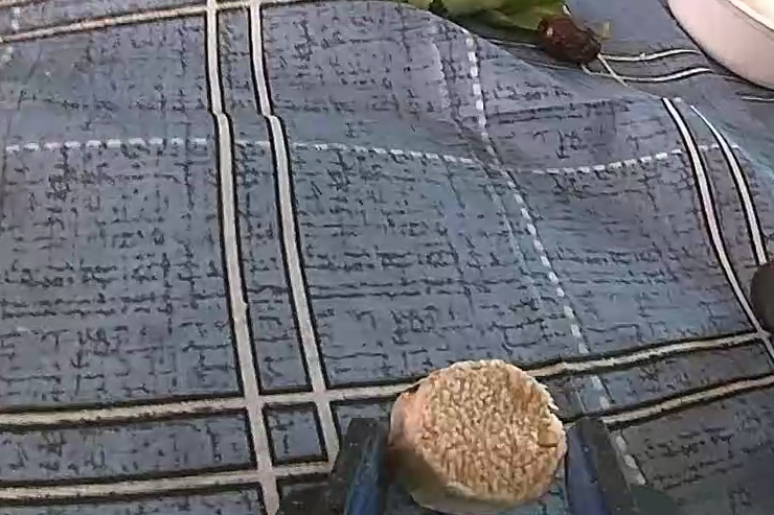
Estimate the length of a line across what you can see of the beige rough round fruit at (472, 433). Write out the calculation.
Physical size: about 2.8 cm
Opposite edges: (448, 367), (501, 510)
Size in the image = sqrt((501 - 448)^2 + (510 - 367)^2) = 153 px
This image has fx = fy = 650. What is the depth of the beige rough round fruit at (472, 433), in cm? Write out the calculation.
Distance = focal length * physical size / size in the image = 650 * 2.8 / 153 = 11.9 cm
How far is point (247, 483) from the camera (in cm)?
11.4
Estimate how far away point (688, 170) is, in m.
0.21
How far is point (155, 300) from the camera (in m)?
0.13
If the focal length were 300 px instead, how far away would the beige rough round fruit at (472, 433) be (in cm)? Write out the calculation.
Distance = focal length * physical size / size in the image = 300 * 2.8 / 153 = 5.5 cm
